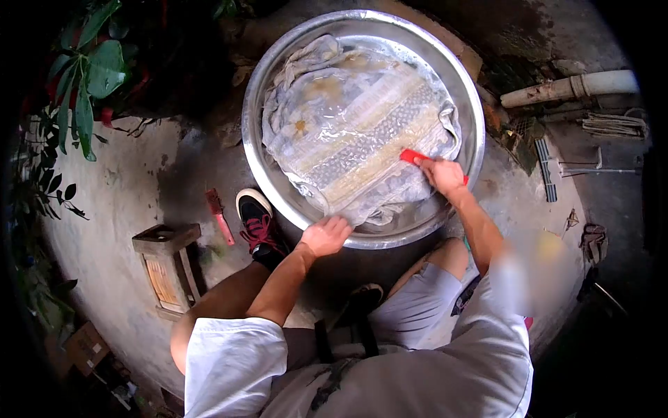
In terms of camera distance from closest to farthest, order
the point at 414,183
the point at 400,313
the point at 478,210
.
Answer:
1. the point at 478,210
2. the point at 400,313
3. the point at 414,183

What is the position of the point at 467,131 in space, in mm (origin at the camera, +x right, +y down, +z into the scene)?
(407, -212, 529)

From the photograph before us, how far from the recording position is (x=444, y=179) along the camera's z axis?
0.459 m

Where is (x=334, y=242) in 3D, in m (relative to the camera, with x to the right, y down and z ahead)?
(0.002, 0.093, 0.479)

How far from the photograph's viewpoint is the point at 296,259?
0.432 meters

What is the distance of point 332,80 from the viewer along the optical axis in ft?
1.786

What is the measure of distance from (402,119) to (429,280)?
1.470 feet

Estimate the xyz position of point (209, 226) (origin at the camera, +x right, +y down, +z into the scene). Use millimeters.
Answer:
(-454, 93, 683)

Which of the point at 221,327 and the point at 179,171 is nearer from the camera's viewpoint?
the point at 221,327

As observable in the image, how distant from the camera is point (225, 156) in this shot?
2.129 ft

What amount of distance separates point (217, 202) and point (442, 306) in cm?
79.1

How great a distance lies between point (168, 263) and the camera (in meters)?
0.520

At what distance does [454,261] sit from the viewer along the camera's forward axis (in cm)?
52.0

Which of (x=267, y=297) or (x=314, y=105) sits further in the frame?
(x=314, y=105)

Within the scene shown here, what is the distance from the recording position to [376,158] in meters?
0.575

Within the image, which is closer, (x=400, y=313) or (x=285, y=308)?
(x=285, y=308)

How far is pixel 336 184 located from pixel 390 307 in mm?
365

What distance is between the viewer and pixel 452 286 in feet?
1.640

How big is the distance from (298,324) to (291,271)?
0.554 m

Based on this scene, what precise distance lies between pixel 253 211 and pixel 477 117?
2.366 ft

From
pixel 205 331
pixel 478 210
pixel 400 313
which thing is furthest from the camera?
pixel 400 313

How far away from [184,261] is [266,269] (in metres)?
0.352

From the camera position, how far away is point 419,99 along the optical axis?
1.743 feet
